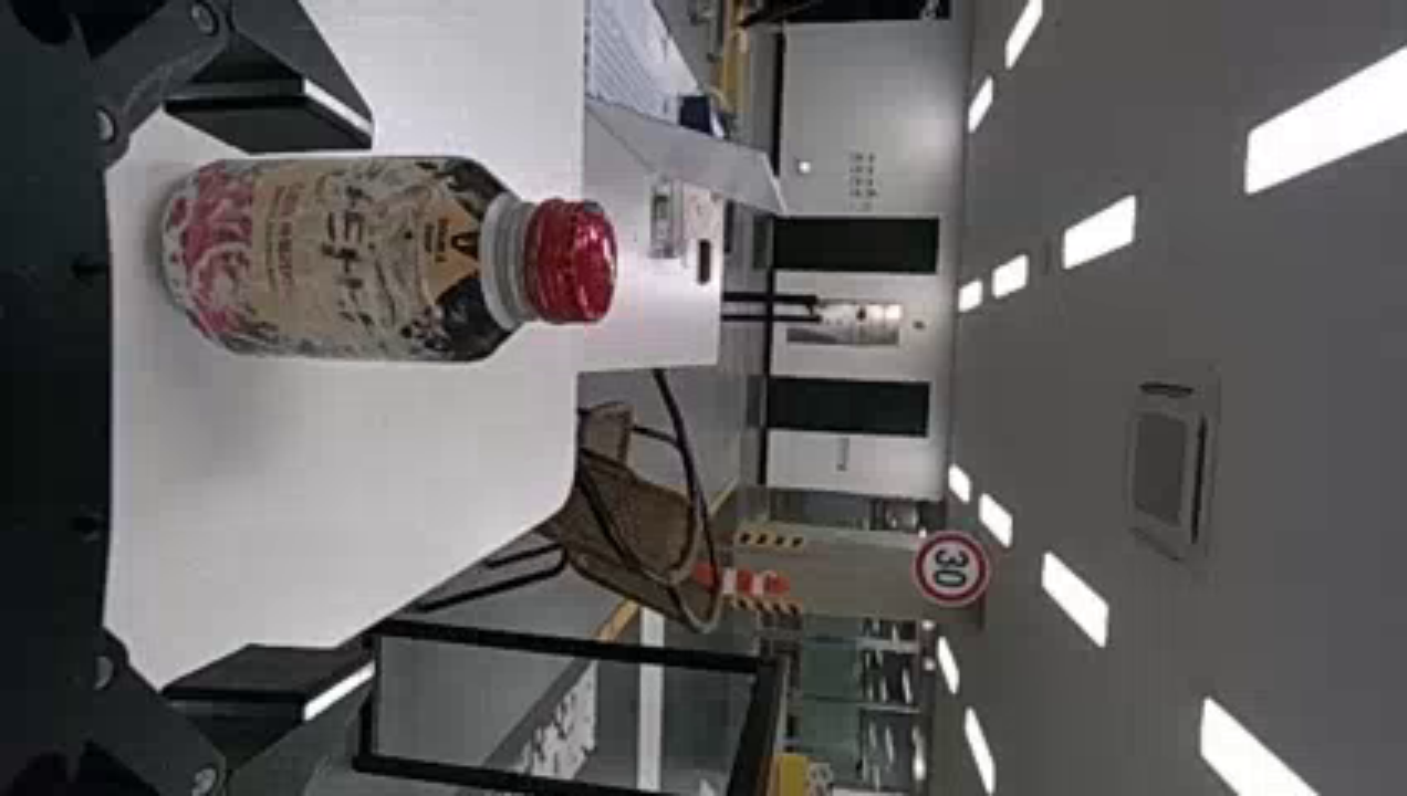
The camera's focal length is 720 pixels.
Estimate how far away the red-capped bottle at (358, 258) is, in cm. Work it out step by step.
Real span ≈ 13.4 cm
Edges: (164, 258), (615, 258)
Span in pixels = 615 - 164 = 451 px
Depth = focal length × real span / span in pixels = 720 × 13.4 / 451 = 21.4 cm
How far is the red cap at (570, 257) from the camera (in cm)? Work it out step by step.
Real span ≈ 3.4 cm
Edges: (570, 203), (570, 320)
Span in pixels = 320 - 203 = 117 px
Depth = focal length × real span / span in pixels = 720 × 3.4 / 117 = 20.9 cm
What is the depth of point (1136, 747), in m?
3.726
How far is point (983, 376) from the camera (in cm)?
760.7
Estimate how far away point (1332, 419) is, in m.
2.467
